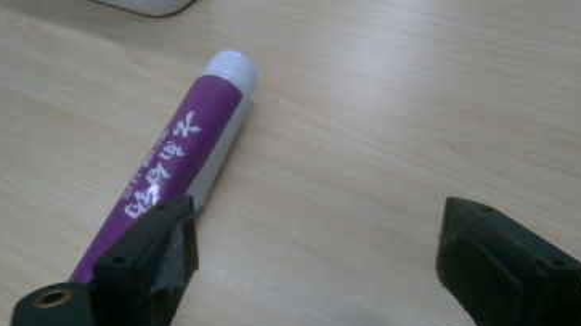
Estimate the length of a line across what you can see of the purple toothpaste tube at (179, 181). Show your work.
Physical size ≈ 3.0 cm
Edge pixels: (144, 159), (205, 198)
Size in pixels = √((205 − 144)² + (198 − 159)²) = 72 px
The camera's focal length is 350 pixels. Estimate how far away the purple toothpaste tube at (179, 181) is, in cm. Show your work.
Distance = focal length × physical size / size in pixels = 350 × 3.0 / 72 = 14.6 cm
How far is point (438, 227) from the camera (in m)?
0.157
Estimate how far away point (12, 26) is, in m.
0.249
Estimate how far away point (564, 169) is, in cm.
17.6
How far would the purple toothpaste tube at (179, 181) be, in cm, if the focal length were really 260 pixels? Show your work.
Distance = focal length × physical size / size in pixels = 260 × 3.0 / 72 = 10.8 cm
